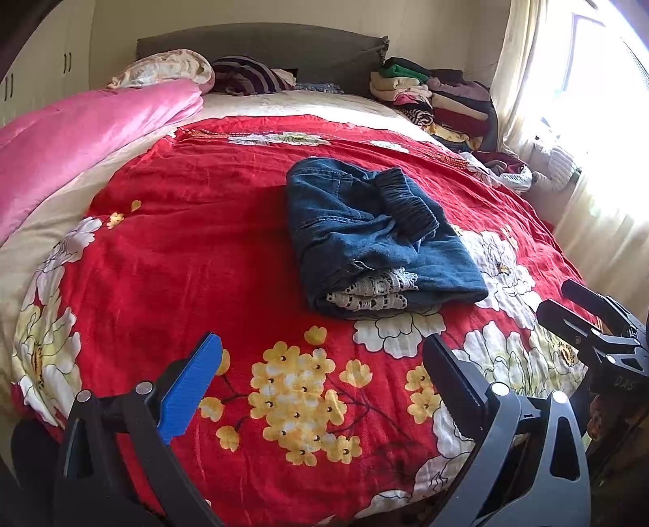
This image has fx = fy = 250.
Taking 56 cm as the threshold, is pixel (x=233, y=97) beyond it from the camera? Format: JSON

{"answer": true}

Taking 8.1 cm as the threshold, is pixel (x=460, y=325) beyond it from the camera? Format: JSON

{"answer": true}

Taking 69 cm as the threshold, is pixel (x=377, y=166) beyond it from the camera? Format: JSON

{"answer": false}

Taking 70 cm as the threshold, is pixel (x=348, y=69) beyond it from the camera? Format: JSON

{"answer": true}

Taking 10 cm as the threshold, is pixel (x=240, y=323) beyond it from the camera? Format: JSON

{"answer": true}

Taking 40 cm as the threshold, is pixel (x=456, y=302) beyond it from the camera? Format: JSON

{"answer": false}

